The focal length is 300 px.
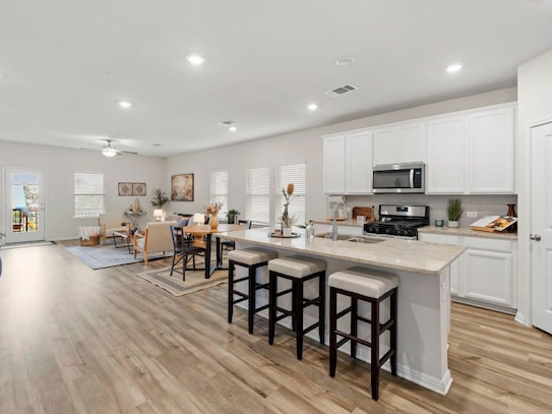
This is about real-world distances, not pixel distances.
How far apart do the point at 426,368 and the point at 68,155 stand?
9.76 metres

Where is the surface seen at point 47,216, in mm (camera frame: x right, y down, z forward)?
(-6278, 251, 8109)

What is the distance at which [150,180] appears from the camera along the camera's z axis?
1004 cm

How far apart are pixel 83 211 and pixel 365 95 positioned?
858 centimetres

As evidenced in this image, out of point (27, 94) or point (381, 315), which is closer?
point (381, 315)

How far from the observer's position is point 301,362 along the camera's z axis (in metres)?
2.37

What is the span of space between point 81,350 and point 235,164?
5.65 metres

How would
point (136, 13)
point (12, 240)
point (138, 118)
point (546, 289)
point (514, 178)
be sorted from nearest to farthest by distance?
point (136, 13), point (546, 289), point (514, 178), point (138, 118), point (12, 240)

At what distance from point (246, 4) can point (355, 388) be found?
2.83 metres

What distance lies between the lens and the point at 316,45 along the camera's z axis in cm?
269

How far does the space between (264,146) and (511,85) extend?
4510mm

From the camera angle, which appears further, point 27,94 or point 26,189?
point 26,189

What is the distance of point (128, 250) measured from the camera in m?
6.87

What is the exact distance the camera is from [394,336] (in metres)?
2.15

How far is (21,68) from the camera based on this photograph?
315 cm

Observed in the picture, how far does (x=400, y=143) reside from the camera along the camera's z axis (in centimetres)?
425

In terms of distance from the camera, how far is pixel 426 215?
4.30 meters

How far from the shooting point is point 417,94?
12.8 ft

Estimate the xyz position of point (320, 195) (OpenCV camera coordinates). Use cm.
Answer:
(86, -22, 570)

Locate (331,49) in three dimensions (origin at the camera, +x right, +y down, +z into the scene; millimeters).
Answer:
(524, -1473, 2759)

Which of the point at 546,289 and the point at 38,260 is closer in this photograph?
the point at 546,289

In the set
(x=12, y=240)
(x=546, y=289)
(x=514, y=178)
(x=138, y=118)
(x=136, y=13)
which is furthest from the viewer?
(x=12, y=240)

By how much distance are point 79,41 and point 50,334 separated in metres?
2.72
